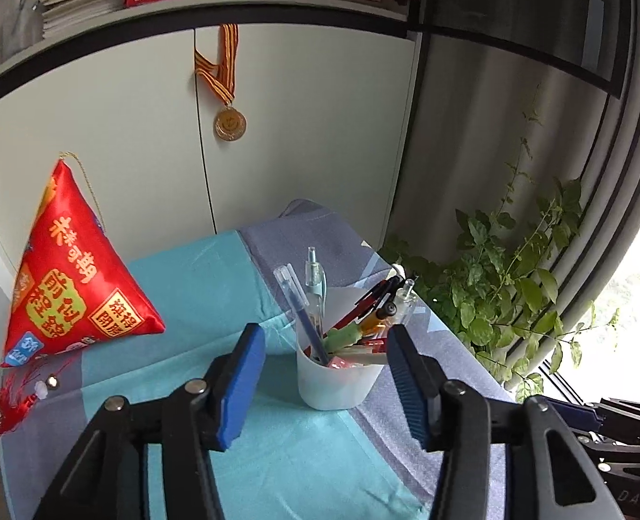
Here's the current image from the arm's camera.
In this photo, of the hanging medal at (229, 125) and the blue-capped pen at (302, 313), the more distant one is the hanging medal.
In the real scene, the blue-capped pen at (302, 313) and the spot at pixel (294, 25) are separated by 527 mm, point to point.
The distance from the camera to the translucent white pen cup at (334, 386) is 193 mm.
Measured from the camera, the cloth-covered table at (280, 469) is 190 mm away.
Comparing how far the spot at pixel (298, 45) and the spot at pixel (376, 67) are from the camera, the nearer is the spot at pixel (298, 45).
